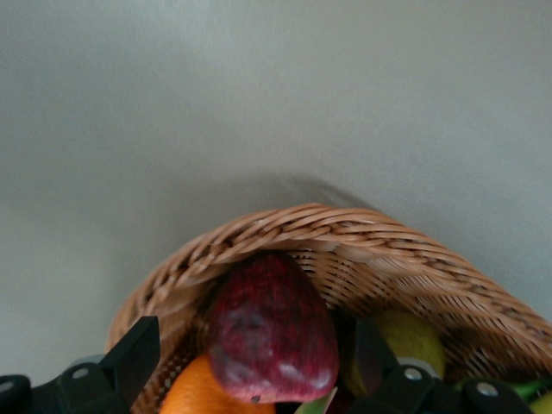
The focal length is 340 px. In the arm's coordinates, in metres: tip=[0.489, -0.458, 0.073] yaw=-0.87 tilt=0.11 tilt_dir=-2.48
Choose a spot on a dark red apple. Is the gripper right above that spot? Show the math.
Dark red apple: pixel (272, 332)
Going straight down, the gripper lands at: (257, 337)
Offset right in the picture ≈ 0.008 m
Offset up in the picture ≈ 0.003 m
Picture right, in the arm's axes = (cos(yaw), sin(yaw)) = (cos(-0.87), sin(-0.87)) = (0.645, -0.764)
Picture up, in the arm's axes = (-sin(yaw), cos(yaw)) = (0.764, 0.645)
Move = offset right * picture right + offset up * picture up = 0.008 * (0.645, -0.764) + 0.003 * (0.764, 0.645) = (0.007, -0.004) m
Goal = tip + move = (0.489, -0.458) + (0.007, -0.004) = (0.496, -0.462) m
Distance to move = sqrt(0.007^2 + (-0.004)^2) = 0.008 m
Lined up (within 0.02 m)? 0.008 < 0.02, so yes
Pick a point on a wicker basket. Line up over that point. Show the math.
Wicker basket: pixel (327, 227)
Going straight down, the gripper lands at: (257, 337)
Offset right in the picture ≈ 0.035 m
Offset up in the picture ≈ 0.053 m
Picture right, in the arm's axes = (cos(yaw), sin(yaw)) = (cos(-0.87), sin(-0.87)) = (0.645, -0.764)
Picture up, in the arm's axes = (-sin(yaw), cos(yaw)) = (0.764, 0.645)
Move = offset right * picture right + offset up * picture up = 0.035 * (0.645, -0.764) + 0.053 * (0.764, 0.645) = (0.063, 0.007) m
Goal = tip + move = (0.489, -0.458) + (0.063, 0.007) = (0.552, -0.451) m
Distance to move = sqrt(0.063^2 + 0.007^2) = 0.063 m
Lined up to begin with (within 0.02 m)? 0.063 >= 0.02, so no
